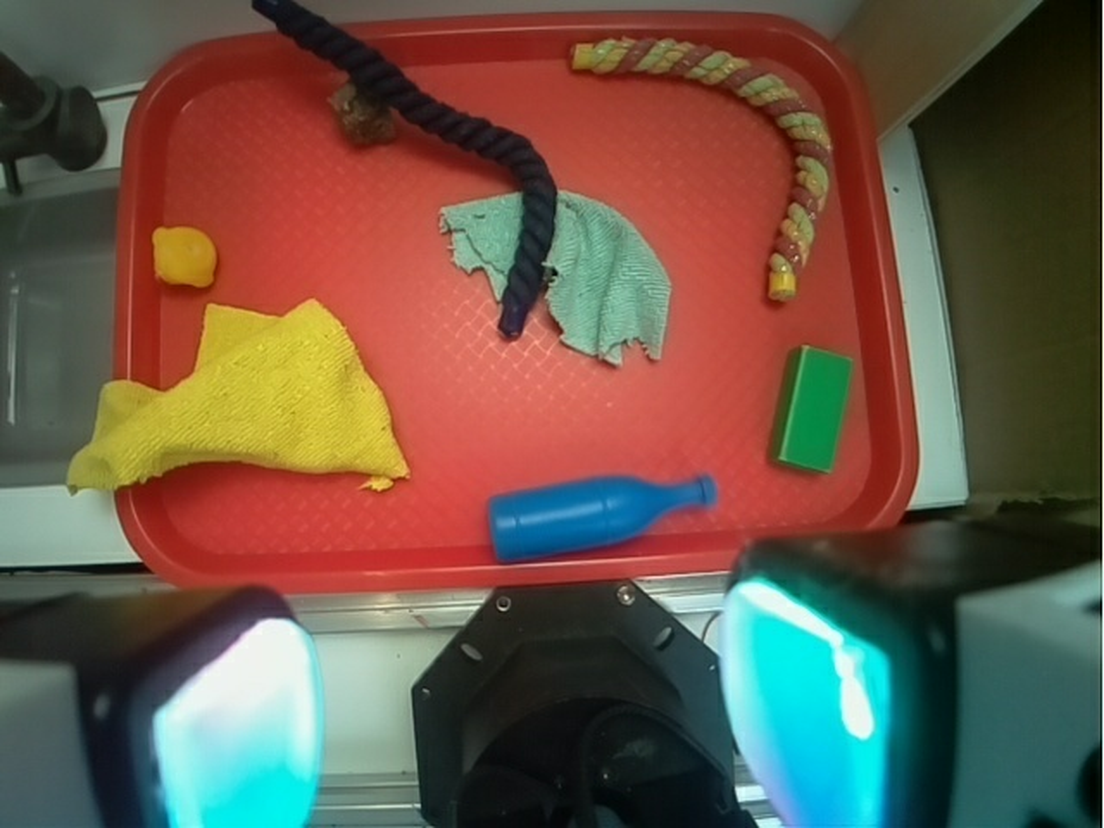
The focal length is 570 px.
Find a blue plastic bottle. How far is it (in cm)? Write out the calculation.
Pixel: (589, 513)
Edge pixels: (490, 532), (716, 492)
Apparent span = sqrt((716 - 490)^2 + (532 - 492)^2) = 230 px
Actual span ≈ 12.4 cm
Distance = focal length * actual span / apparent span = 570 * 12.4 / 230 = 30.7 cm
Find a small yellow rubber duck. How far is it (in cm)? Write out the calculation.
Pixel: (181, 257)
Edge pixels: (154, 257), (216, 257)
Apparent span = 216 - 154 = 62 px
Actual span ≈ 3.4 cm
Distance = focal length * actual span / apparent span = 570 * 3.4 / 62 = 31.3 cm
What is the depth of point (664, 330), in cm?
32.1
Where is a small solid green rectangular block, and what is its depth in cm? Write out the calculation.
Pixel: (813, 407)
Edge pixels: (800, 470), (824, 350)
Apparent span = sqrt((824 - 800)^2 + (470 - 350)^2) = 122 px
Actual span ≈ 6.8 cm
Distance = focal length * actual span / apparent span = 570 * 6.8 / 122 = 31.8 cm
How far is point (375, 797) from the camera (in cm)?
30.1
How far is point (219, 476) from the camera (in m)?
0.311
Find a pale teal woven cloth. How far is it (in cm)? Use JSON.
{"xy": [606, 266], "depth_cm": 31.8}
